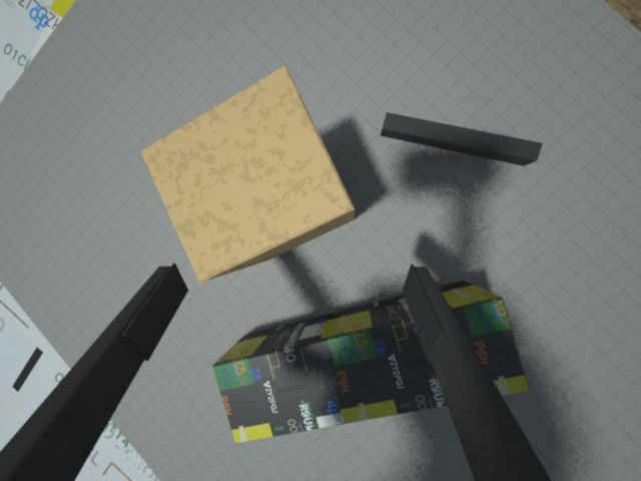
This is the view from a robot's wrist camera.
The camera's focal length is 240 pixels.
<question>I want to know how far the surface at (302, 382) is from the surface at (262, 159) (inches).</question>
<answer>~4.1 in</answer>
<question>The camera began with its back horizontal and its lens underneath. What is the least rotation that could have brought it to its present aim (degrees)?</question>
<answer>~8 degrees</answer>
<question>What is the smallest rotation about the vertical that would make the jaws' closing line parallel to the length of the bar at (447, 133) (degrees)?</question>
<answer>~15 degrees</answer>
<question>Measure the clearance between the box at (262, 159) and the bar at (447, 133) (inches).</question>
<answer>~1.4 in</answer>
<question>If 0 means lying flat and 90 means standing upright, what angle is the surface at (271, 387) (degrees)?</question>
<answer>~0 degrees</answer>
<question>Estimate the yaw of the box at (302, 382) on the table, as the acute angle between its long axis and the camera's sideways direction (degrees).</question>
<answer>~17 degrees</answer>
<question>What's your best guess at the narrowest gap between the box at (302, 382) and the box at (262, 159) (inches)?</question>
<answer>~1.7 in</answer>
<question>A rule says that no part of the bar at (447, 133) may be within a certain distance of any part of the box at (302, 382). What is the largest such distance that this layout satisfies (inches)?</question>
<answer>~2.8 in</answer>
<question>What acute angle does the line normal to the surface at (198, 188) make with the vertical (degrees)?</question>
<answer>~0 degrees</answer>
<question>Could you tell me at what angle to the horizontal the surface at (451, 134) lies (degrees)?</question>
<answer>~0 degrees</answer>
